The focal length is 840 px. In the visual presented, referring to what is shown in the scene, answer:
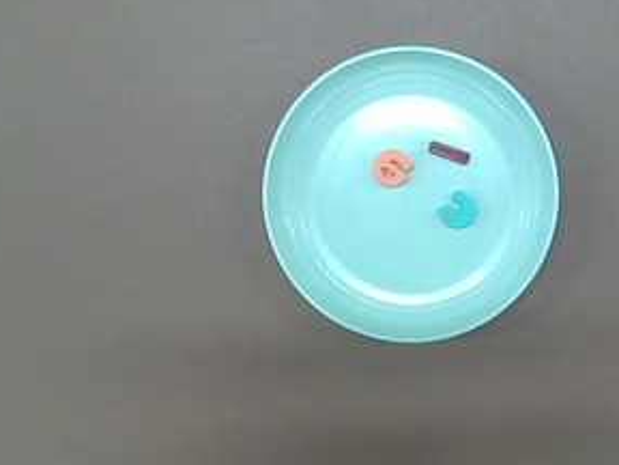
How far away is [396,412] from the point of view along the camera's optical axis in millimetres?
594

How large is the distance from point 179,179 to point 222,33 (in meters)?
0.105

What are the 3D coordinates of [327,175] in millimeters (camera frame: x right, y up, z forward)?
(14, 39, 578)

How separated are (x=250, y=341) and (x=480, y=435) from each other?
17.9 centimetres

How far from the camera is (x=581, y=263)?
56.6cm

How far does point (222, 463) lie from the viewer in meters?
0.615

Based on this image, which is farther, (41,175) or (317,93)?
(41,175)

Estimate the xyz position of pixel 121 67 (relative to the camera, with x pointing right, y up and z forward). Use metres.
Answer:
(-0.129, 0.113, 0.597)

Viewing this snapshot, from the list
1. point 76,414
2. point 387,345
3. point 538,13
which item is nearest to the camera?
point 538,13

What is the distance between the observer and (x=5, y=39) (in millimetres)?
607

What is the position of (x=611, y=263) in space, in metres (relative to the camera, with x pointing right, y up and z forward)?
(0.210, -0.022, 0.563)

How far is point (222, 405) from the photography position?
2.006ft

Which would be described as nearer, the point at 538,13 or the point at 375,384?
the point at 538,13

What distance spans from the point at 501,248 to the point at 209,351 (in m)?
0.222

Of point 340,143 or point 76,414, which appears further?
point 76,414

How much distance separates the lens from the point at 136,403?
24.42 inches

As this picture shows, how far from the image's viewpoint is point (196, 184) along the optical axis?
59.8 centimetres

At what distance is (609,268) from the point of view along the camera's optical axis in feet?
1.849

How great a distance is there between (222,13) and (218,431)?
0.972 feet

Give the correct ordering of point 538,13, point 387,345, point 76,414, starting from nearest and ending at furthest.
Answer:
point 538,13
point 387,345
point 76,414

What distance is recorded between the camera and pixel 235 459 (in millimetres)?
614

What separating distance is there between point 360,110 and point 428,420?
0.225 m

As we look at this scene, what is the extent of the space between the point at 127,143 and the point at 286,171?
0.118 m
